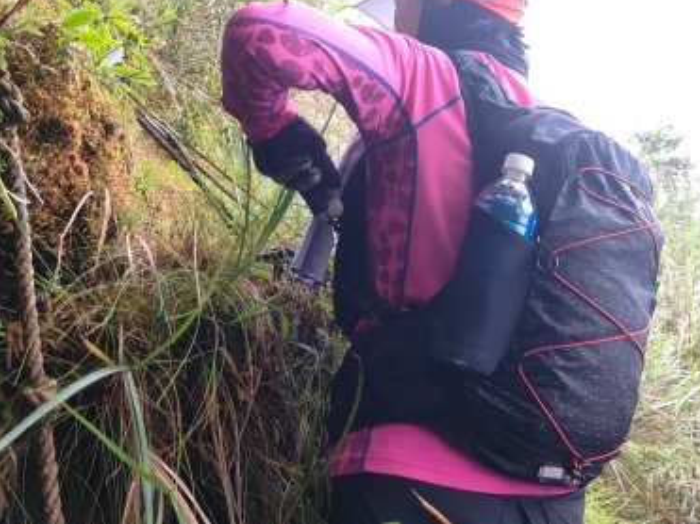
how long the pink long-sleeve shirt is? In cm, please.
about 61.7 cm

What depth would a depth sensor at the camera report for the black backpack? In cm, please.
about 106.1 cm

